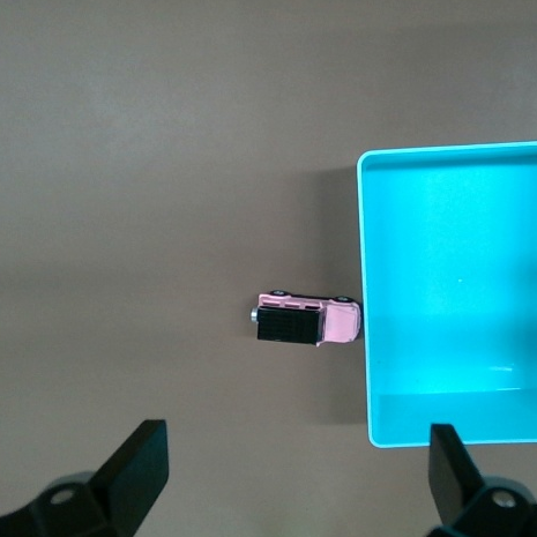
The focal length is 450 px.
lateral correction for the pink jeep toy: Left
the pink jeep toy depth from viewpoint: 0.50 metres
